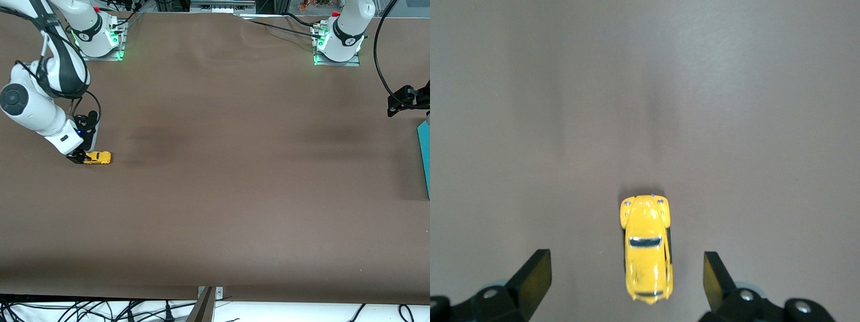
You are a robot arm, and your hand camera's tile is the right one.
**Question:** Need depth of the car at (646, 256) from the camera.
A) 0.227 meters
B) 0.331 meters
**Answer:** A) 0.227 meters

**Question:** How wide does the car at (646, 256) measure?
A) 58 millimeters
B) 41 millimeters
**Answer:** B) 41 millimeters

